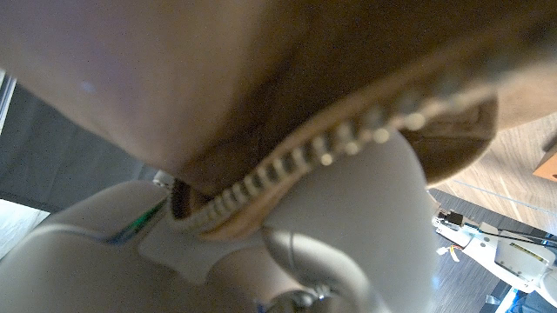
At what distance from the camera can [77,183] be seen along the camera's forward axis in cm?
77.2

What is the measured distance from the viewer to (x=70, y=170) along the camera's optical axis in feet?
2.460

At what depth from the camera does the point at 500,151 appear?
42.5 centimetres

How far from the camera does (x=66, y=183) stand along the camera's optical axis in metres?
0.757

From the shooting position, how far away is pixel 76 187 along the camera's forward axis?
77.4 centimetres

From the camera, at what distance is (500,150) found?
1.384 feet

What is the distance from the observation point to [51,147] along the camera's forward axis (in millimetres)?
706

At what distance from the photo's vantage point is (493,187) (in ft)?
1.985

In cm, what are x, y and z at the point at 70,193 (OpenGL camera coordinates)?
(-81.9, -12.0, -77.5)

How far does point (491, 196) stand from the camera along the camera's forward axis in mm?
695
